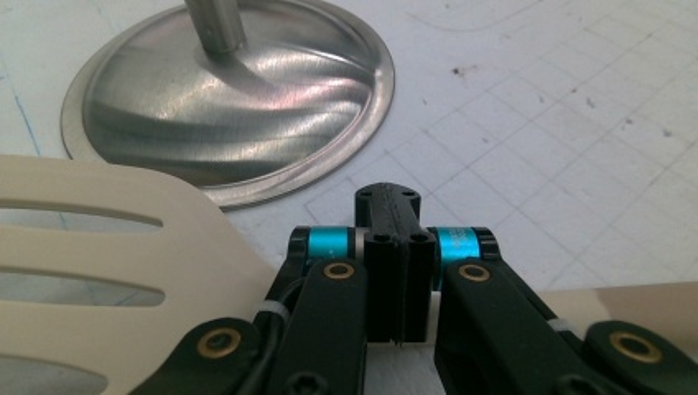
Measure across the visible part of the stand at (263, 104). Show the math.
True span ~ 14.3 cm
Edge pixels: (63, 104), (389, 104)
Span in pixels = 389 - 63 = 326 px
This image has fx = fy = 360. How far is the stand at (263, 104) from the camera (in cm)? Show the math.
Depth = focal length * true span / span in pixels = 360 * 14.3 / 326 = 15.8 cm
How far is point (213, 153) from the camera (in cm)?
13.5
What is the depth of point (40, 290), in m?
0.112
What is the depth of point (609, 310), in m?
0.089
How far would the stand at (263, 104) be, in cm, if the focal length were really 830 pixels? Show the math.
Depth = focal length * true span / span in pixels = 830 * 14.3 / 326 = 36.4 cm
